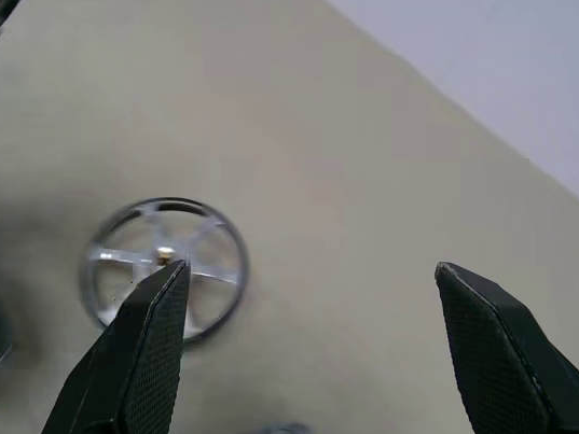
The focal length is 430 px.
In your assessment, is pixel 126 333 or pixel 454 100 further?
pixel 454 100

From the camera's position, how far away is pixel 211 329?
0.772 feet

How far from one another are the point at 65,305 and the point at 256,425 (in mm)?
113

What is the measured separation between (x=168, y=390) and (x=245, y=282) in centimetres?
18.4

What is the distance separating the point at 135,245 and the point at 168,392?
0.184 m

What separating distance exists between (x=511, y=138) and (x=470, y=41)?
0.117 meters

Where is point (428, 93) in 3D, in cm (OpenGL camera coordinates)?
(17.5, 15.7, -54.4)

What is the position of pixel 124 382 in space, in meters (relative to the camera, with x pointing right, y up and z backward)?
(-0.026, -0.026, -0.064)

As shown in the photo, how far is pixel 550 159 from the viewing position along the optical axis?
0.472 metres

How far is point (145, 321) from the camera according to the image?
7.5 centimetres

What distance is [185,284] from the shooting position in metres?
0.101

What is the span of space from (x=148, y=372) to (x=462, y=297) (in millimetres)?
65

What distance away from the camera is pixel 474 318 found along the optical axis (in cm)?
8.6

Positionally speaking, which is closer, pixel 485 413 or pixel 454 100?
pixel 485 413

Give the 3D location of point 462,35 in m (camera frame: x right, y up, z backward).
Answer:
(0.190, 0.201, -0.475)

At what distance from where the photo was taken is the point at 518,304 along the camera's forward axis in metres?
0.082

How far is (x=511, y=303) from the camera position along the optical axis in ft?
0.270

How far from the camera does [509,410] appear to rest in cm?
7.3

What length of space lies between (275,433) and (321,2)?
575 mm

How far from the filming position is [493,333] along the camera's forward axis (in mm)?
78
